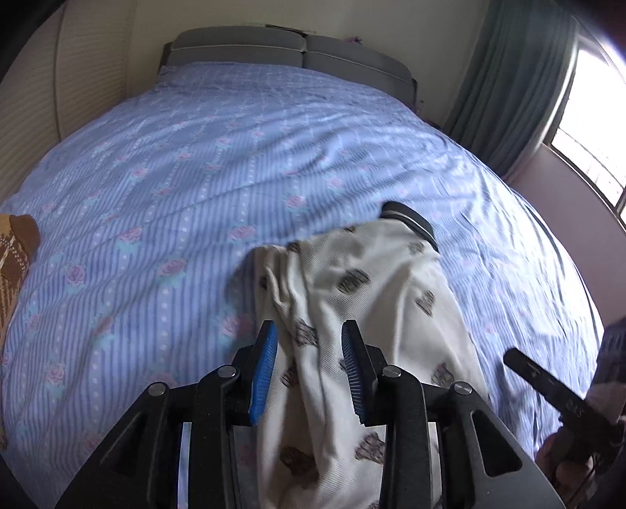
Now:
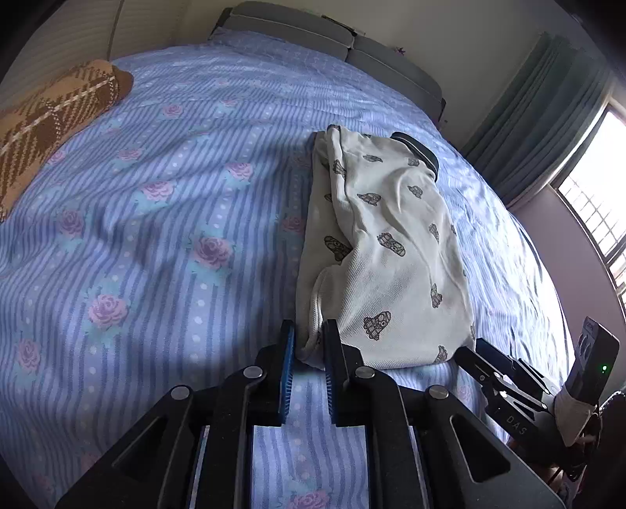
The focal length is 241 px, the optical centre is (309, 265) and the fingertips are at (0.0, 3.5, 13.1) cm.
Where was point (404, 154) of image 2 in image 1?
[401, 238]
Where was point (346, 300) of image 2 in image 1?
out of view
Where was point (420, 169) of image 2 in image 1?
[426, 256]
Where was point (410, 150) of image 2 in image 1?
[408, 227]
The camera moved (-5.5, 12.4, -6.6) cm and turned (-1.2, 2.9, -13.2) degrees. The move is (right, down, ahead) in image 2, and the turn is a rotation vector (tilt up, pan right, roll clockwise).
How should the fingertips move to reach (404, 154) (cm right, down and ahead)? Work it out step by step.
Match in image 1: (401, 238)
Lens distortion: too large to triangulate
Estimated depth ≈ 23.9 cm
Right of the camera ≈ 10.8 cm
Down from the camera ≈ -12.7 cm
From the fingertips = (right, down, depth) − fingertips = (10.8, -12.7, 23.9) − (0.0, 3.5, 13.1) = (10.8, -16.2, 10.8) cm
Would the fingertips close on that exact spot? no
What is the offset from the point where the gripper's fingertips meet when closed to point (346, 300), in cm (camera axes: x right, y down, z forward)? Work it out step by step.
Match in image 1: out of view, so can't triangulate
Estimated depth ≈ 12.6 cm
Right of the camera = (x − centre x) × depth ÷ focal length = (346 − 309) × 12.6 ÷ 241 = 1.9 cm
Down from the camera = (y − centre y) × depth ÷ focal length = (300 − 265) × 12.6 ÷ 241 = 1.8 cm
From the fingertips = (right, down, depth) − fingertips = (1.9, 1.8, 12.6) − (0.0, 3.5, 13.1) = (1.9, -1.7, -0.5) cm
Would the fingertips close on that exact spot? maybe
